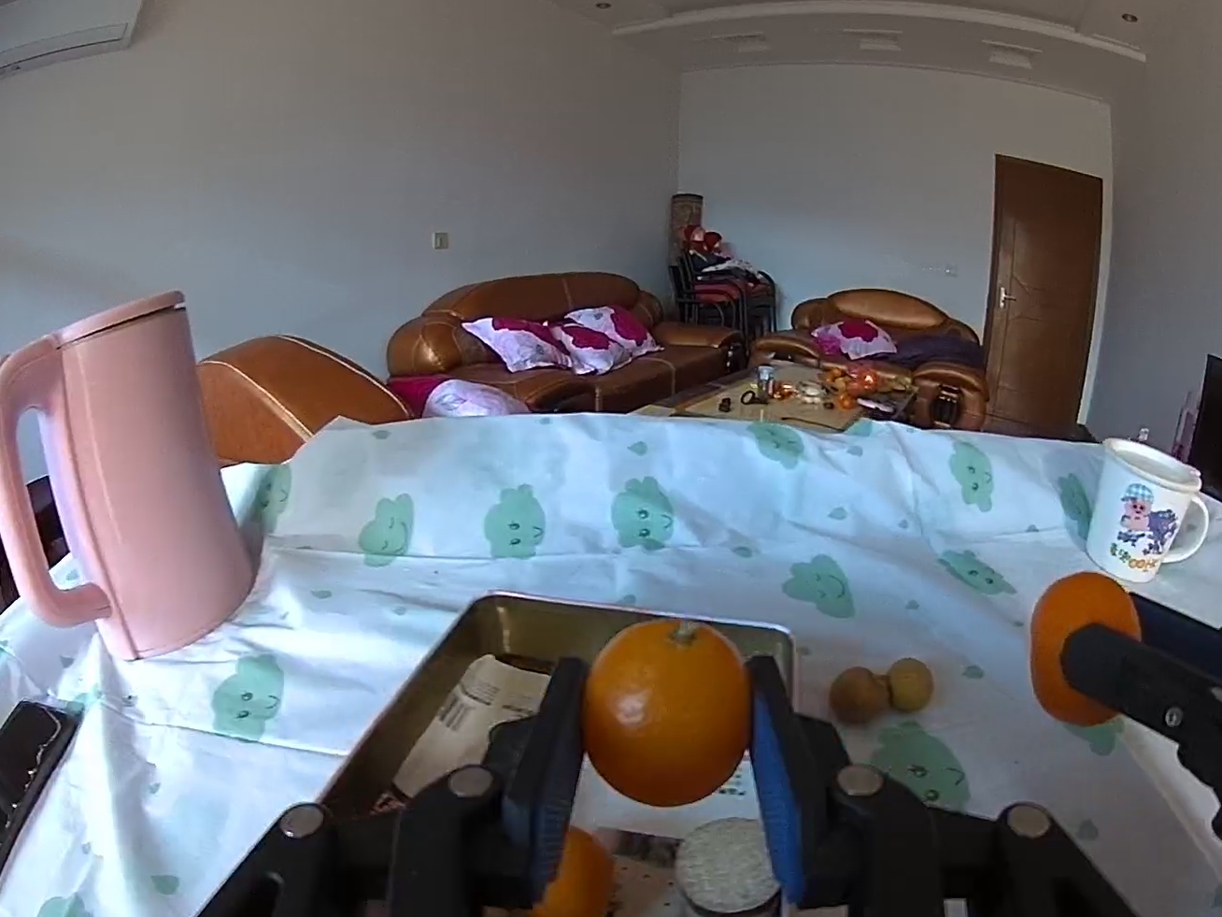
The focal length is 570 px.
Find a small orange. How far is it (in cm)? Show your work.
Position in the image: (669, 684)
Edge pixels: (583, 712), (749, 712)
Span in the image = 749 − 583 = 166 px
Actual span ≈ 3.1 cm
Depth = focal length × actual span ÷ span in the image = 570 × 3.1 ÷ 166 = 10.6 cm
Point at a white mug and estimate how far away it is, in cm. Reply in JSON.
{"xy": [1146, 491], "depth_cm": 32.4}
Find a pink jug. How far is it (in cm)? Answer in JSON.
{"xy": [180, 545], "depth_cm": 26.3}
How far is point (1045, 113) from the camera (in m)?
2.713
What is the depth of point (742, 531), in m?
0.416
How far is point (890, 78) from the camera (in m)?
3.158
